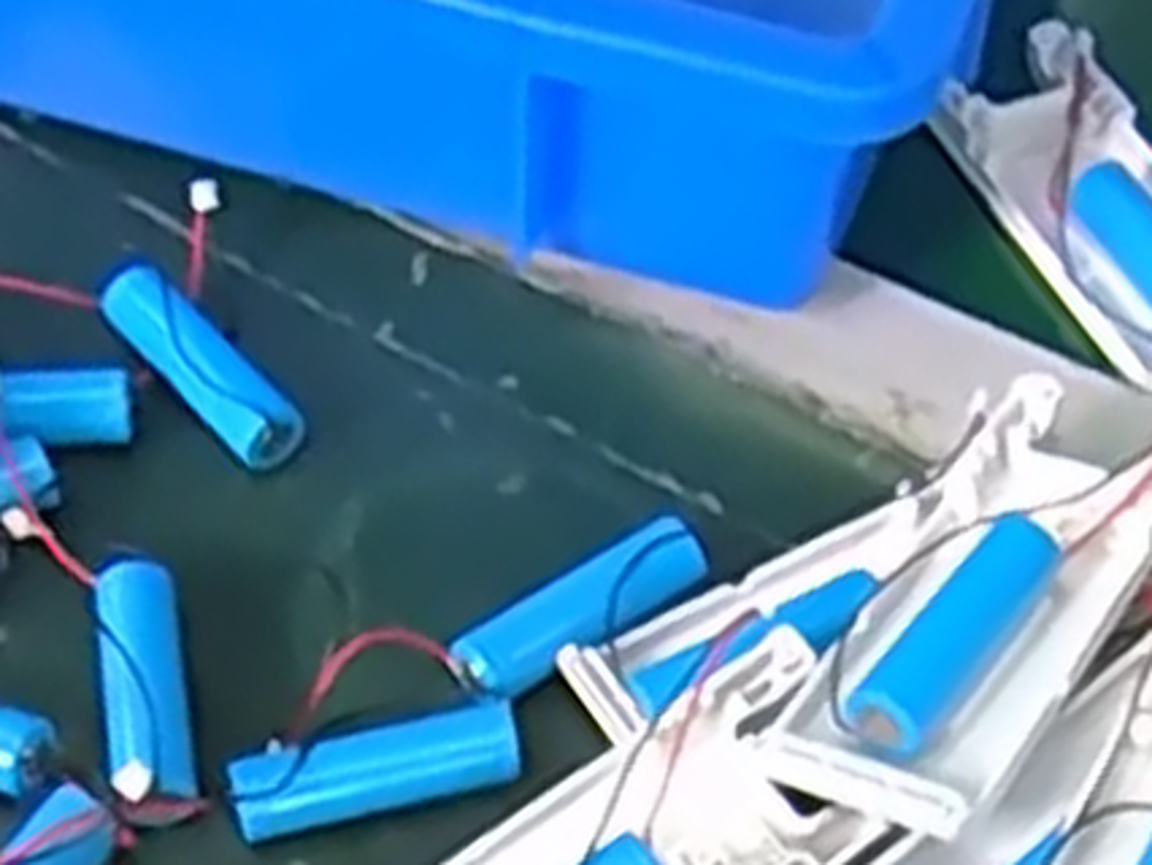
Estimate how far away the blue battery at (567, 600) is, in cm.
37.9
